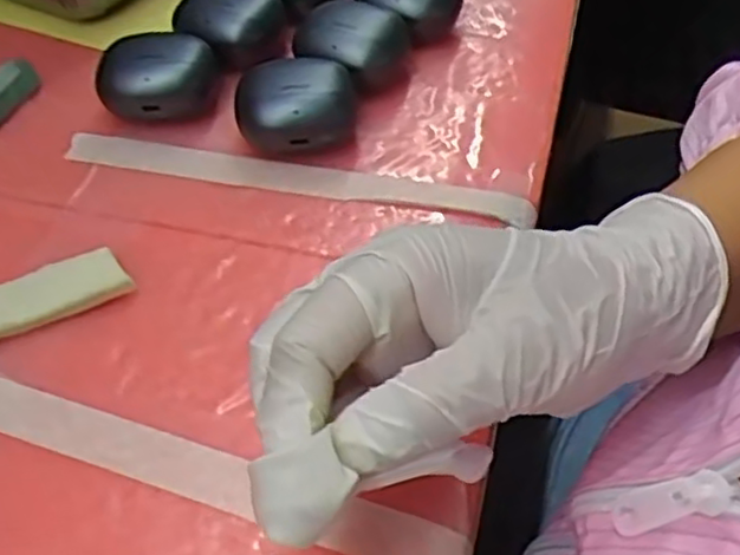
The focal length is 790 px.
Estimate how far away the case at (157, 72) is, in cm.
38.1
